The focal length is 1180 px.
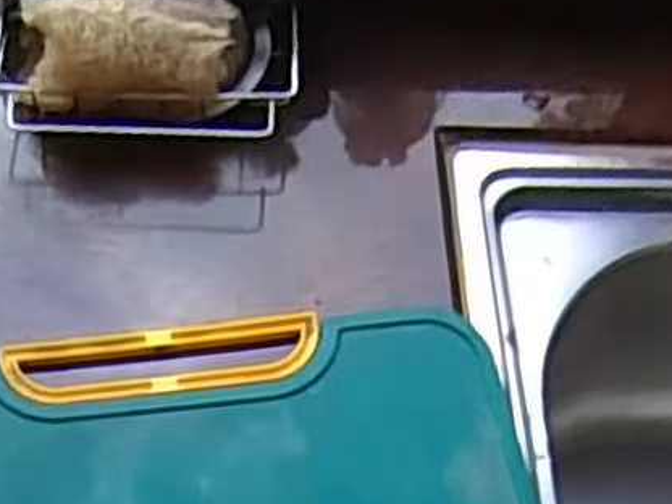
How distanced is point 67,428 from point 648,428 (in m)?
0.419

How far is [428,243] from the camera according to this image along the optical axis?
588mm

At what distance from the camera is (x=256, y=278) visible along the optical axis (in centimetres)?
56.8

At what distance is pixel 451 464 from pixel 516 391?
2.70 inches

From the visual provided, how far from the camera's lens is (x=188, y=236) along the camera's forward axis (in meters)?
0.577

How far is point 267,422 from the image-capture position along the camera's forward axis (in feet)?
1.679

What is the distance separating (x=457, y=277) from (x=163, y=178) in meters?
0.169

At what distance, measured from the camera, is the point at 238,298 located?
56.2 centimetres

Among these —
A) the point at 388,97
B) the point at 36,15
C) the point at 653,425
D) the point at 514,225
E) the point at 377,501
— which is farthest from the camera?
the point at 388,97

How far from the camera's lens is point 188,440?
502 mm

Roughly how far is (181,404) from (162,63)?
16.5 cm

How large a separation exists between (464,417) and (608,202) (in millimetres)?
174

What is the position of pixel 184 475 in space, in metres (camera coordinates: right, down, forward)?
(-0.063, 0.095, 0.493)

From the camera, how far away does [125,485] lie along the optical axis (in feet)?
1.602

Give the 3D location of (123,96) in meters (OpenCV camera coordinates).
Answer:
(-0.103, -0.076, 0.573)

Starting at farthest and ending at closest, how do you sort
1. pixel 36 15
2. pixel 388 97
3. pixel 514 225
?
pixel 388 97
pixel 514 225
pixel 36 15

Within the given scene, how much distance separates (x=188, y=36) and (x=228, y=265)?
0.111 m

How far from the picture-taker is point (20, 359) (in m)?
0.519

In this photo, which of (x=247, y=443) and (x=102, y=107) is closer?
(x=247, y=443)

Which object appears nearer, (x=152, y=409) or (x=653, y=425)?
(x=152, y=409)

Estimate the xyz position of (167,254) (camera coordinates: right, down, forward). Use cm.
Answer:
(-8.2, 0.1, 57.1)

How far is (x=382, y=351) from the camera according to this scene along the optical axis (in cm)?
54.5
